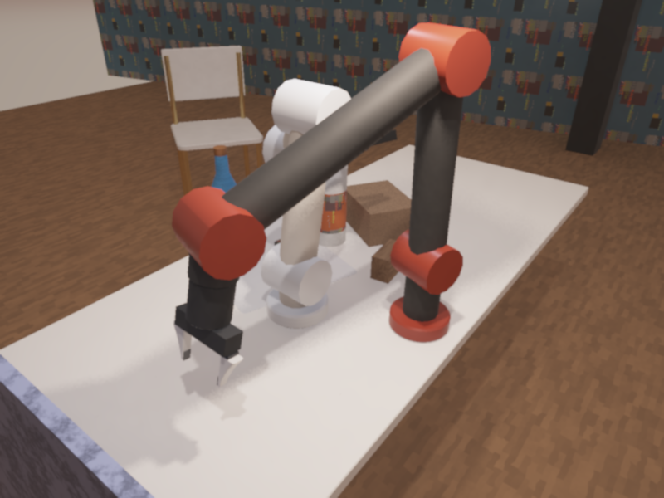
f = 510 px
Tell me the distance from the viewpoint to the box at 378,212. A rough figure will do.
The depth is 1.3 meters.
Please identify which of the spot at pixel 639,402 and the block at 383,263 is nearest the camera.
The block at 383,263 is closer.
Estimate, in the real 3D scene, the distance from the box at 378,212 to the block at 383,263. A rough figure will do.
Around 0.2 meters.
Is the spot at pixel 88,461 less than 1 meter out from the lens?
Yes
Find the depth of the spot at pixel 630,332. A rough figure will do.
2.0 meters.
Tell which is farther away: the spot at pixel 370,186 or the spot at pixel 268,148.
The spot at pixel 370,186 is farther.
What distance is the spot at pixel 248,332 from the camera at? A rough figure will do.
1.1 meters, roughly.
